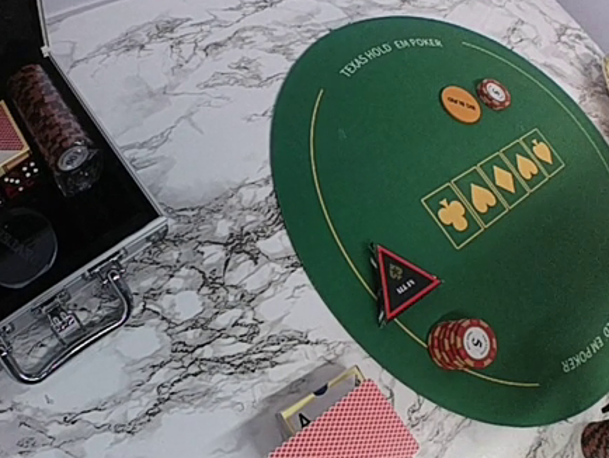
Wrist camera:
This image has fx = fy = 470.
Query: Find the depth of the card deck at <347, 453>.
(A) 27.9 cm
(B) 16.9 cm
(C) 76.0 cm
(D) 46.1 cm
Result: A
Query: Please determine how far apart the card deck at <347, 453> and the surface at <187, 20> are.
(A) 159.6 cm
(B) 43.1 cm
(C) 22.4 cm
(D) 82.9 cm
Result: B
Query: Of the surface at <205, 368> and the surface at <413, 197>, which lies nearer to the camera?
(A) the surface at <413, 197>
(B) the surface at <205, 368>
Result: B
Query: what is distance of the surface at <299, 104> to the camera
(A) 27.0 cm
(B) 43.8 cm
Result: B
